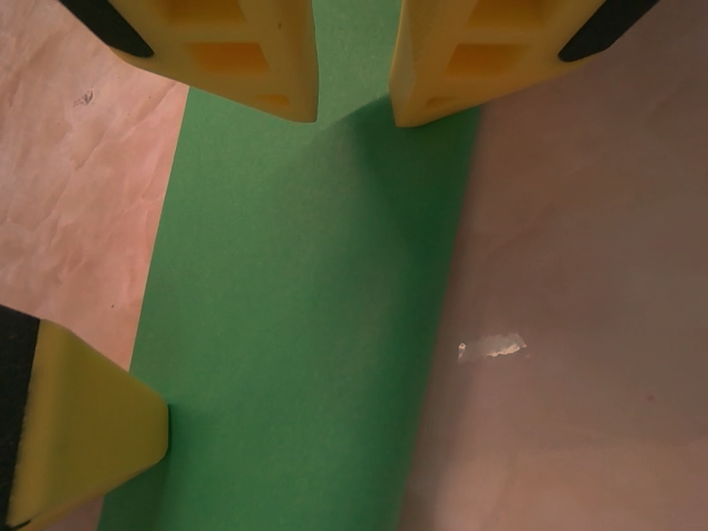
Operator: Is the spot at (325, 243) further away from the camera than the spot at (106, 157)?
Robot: No
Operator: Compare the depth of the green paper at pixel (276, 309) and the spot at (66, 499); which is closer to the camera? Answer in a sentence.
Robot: It looks like the spot at (66, 499) is nearer.
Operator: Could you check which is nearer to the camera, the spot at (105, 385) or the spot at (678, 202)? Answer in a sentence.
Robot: The spot at (678, 202) is closer to the camera.
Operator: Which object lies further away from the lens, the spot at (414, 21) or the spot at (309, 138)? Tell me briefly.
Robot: The spot at (309, 138), by depth.
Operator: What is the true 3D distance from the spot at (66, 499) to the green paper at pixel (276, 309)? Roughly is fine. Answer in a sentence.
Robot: My estimate is 5cm.
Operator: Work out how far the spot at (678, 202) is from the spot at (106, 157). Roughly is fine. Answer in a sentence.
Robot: My estimate is 17cm.
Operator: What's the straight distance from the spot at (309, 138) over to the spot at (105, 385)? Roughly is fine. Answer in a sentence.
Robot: It's about 7cm.
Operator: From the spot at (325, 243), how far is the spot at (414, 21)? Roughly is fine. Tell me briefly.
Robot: About 5cm, straight-line.
